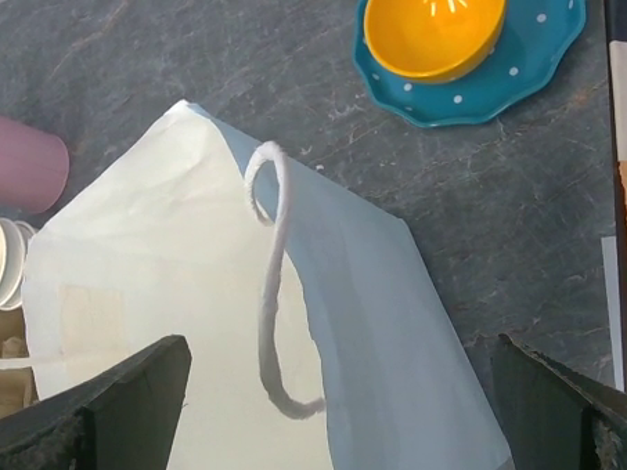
Between the spot at pixel 364,143 and the spot at pixel 93,434, the one more in the foreground is the spot at pixel 93,434.
The nearer to the camera, of the spot at pixel 94,401 and the spot at pixel 552,349, is the spot at pixel 94,401.
The picture puts the spot at pixel 386,10 at a depth of 451 mm.
The estimated depth of the spot at pixel 256,129 from the camera is 571 mm.
Along the camera's viewing axis, the spot at pixel 125,422 is 107 mm out.
